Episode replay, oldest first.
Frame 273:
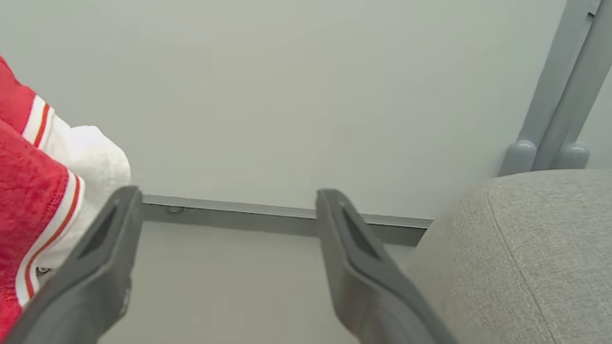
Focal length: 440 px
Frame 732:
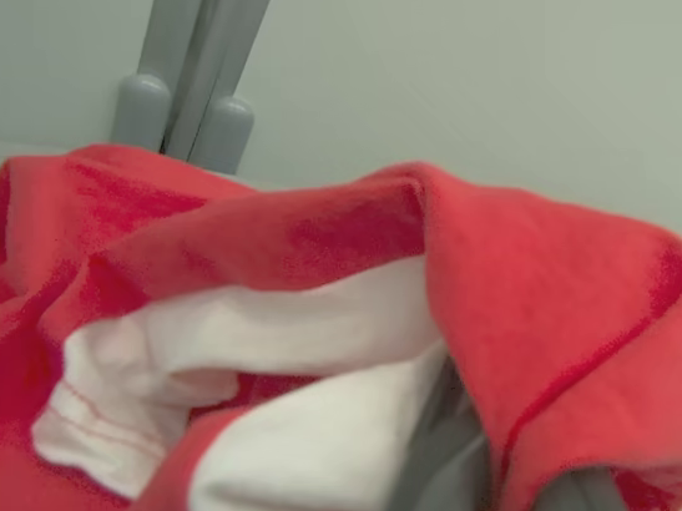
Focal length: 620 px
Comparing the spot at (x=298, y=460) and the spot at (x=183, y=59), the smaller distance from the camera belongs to the spot at (x=298, y=460).
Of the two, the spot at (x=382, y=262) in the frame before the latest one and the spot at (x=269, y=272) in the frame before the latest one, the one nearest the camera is the spot at (x=382, y=262) in the frame before the latest one.
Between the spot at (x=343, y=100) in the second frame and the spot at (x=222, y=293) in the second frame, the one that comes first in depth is the spot at (x=222, y=293) in the second frame.
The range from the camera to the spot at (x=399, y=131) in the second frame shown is 664 mm.
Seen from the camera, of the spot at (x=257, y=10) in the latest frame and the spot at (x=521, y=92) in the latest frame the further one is the spot at (x=521, y=92) in the latest frame.
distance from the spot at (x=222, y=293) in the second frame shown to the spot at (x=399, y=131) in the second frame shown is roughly 557 mm
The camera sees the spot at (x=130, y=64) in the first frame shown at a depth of 624 mm.
